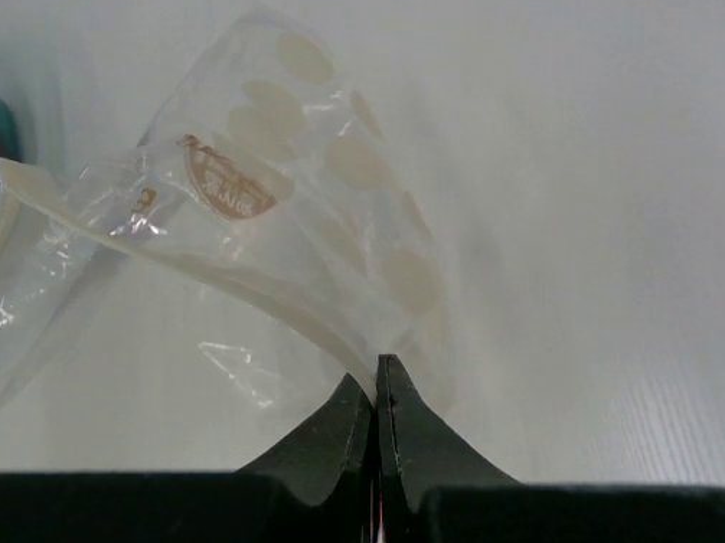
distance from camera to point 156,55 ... 48.7 centimeters
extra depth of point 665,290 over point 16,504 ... 29.3 centimeters
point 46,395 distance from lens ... 43.3 centimeters
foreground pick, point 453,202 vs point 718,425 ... Point 718,425
